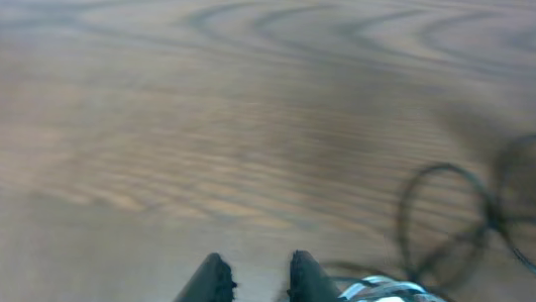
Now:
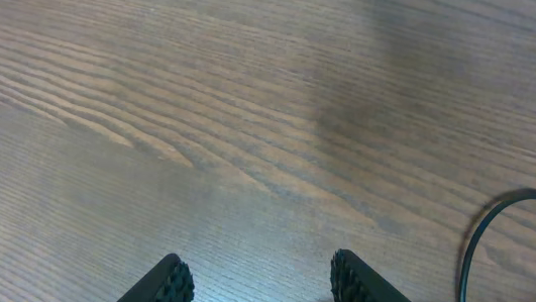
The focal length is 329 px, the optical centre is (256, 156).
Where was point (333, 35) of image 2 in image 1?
[241, 92]
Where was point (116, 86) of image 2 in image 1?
[73, 155]
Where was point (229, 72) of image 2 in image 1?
[165, 130]
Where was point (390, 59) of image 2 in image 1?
[285, 103]
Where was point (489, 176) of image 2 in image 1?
[368, 174]
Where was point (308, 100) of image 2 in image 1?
[229, 142]
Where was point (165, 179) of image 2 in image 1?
[122, 223]
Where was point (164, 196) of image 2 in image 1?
[122, 238]
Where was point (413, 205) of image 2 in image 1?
[319, 206]
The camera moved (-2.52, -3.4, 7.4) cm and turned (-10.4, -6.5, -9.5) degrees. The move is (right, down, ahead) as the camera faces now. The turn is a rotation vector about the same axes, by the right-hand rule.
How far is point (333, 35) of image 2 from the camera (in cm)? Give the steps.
Match in image 1: (241, 92)
Lens distortion: small
Without the rotation = (241, 92) rotated by (10.4, 6.5, 9.5) degrees = (295, 28)
Parallax in x = 295 − 333 = -38 px
Pixels from centre = 295 − 256 = 39 px
Depth = (focal length × move right − pixels from centre × move ahead) / parallax = (329 × (-2.52) − 39 × 7.4) / (-38) = (-829.08 − 288.6) / (-38) = -1117.68 / (-38) = 29.4 cm
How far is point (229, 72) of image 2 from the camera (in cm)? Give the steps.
Match in image 1: (165, 130)
Lens distortion: small
Without the rotation = (165, 130) rotated by (10.4, 6.5, 9.5) degrees = (212, 58)
Parallax in x = 212 − 229 = -17 px
Pixels from centre = 212 − 256 = -44 px
Depth = (focal length × move right − pixels from centre × move ahead) / parallax = (329 × (-2.52) − (-44) × 7.4) / (-17) = (-829.08 − (-325.6)) / (-17) = -503.48 / (-17) = 29.6 cm
